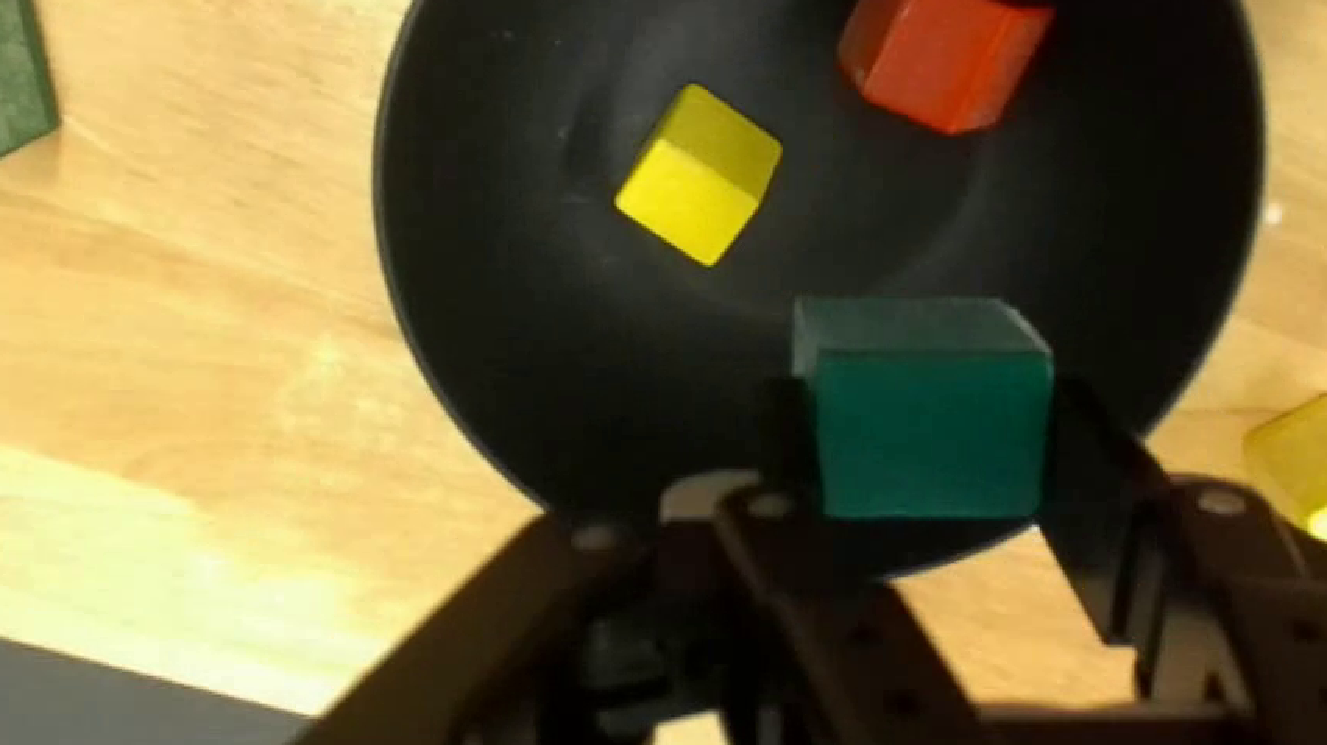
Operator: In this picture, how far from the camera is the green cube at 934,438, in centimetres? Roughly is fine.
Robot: roughly 16 cm
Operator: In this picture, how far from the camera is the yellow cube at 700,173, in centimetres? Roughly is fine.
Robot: roughly 26 cm
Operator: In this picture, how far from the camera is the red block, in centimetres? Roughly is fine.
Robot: roughly 23 cm
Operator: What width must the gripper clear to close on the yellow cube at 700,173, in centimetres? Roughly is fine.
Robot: roughly 3 cm
